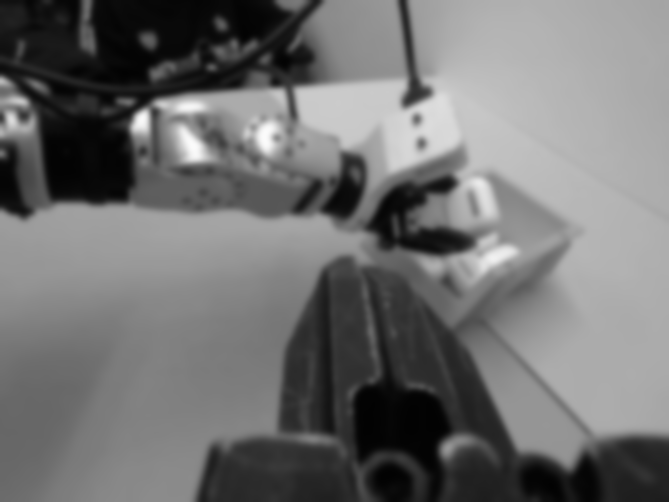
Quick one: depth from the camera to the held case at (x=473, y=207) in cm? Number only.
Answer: 32
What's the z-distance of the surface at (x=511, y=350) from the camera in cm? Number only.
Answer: 36
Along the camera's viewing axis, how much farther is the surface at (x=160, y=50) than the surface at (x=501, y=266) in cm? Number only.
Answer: 72
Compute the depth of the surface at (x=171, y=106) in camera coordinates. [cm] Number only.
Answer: 24
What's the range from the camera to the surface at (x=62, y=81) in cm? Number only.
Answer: 20
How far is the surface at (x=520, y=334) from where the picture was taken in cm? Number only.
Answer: 37
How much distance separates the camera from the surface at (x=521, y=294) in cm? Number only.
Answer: 41
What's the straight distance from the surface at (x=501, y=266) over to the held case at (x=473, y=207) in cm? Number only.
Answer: 5
